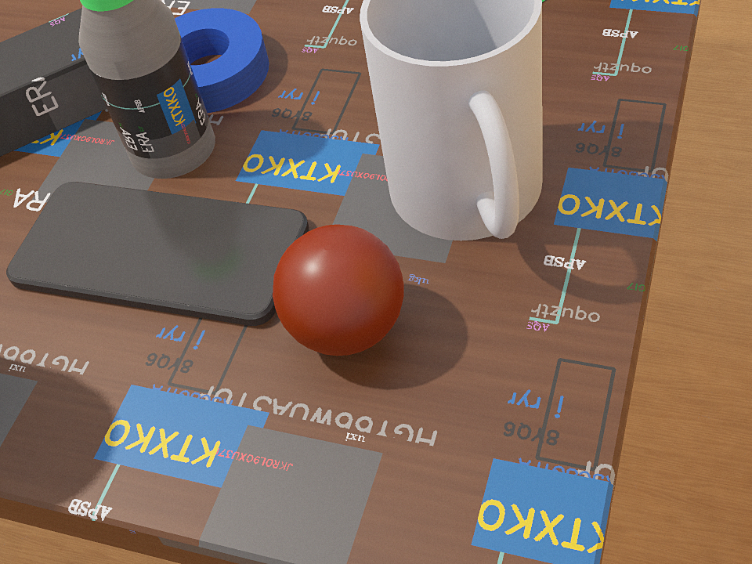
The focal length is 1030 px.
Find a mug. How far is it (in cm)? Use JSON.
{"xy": [453, 108], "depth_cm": 42.4}
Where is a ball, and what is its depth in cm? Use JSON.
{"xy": [338, 290], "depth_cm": 41.6}
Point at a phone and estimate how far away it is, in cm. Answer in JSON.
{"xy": [157, 251], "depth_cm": 50.0}
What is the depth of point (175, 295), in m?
0.48
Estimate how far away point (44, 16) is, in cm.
64.9
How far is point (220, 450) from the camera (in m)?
0.43
